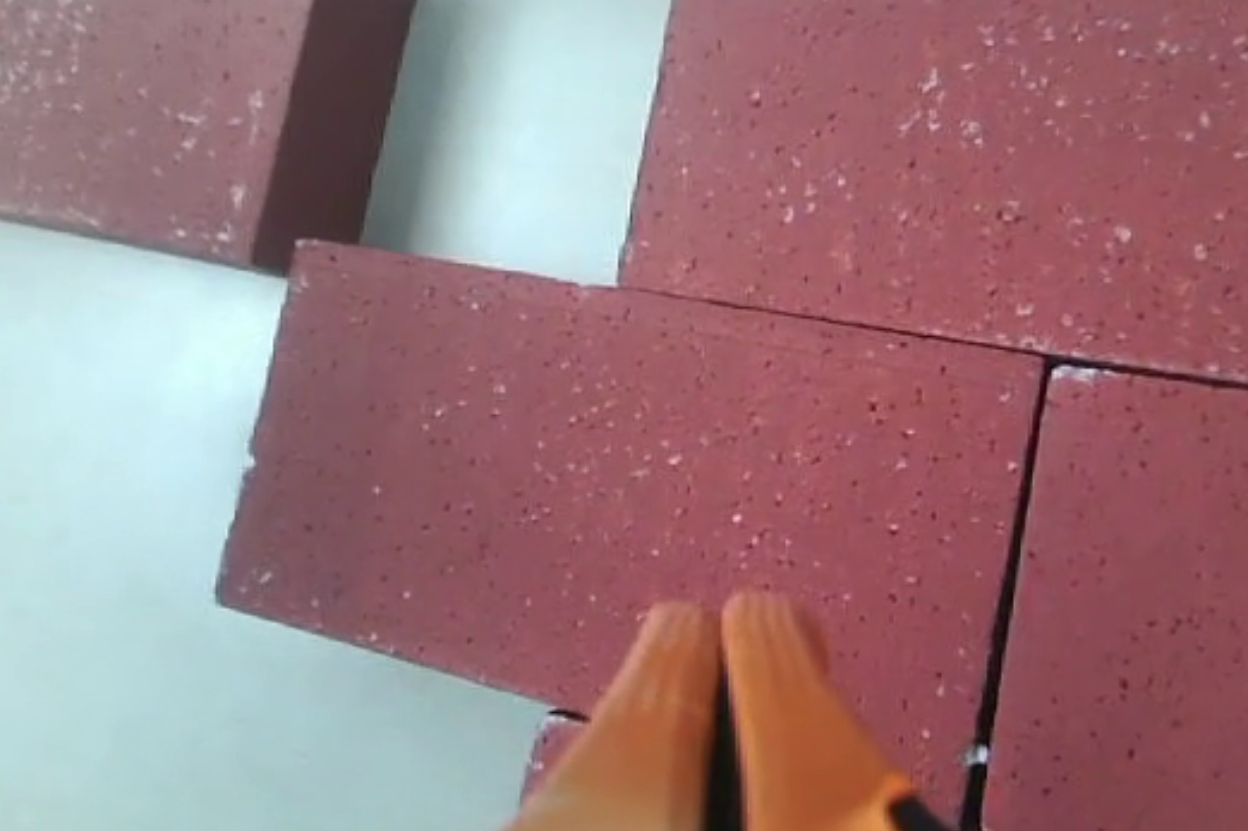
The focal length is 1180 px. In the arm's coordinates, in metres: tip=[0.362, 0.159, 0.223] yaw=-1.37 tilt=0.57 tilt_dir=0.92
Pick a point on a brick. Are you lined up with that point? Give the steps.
Brick: at (173, 99)
Where the gripper would land: (1014, 553)
Gap right in the image ≈ -0.290 m
Gap up in the image ≈ 0.144 m
Image right, in the arm's axes = (cos(yaw), sin(yaw)) = (cos(-1.37), sin(-1.37)) = (0.199, -0.980)
Image up, in the arm's axes = (-sin(yaw), cos(yaw)) = (0.980, 0.199)
Move = gap right * image right + gap up * image up = -0.290 * (0.199, -0.980) + 0.144 * (0.980, 0.199) = (0.083, 0.313) m
Goal = tip + move = (0.362, 0.159) + (0.083, 0.313) = (0.445, 0.472) m
Length of the move = sqrt(0.083^2 + 0.313^2) = 0.324 m
Lined up (within 0.02 m)? 0.324 >= 0.02, so no
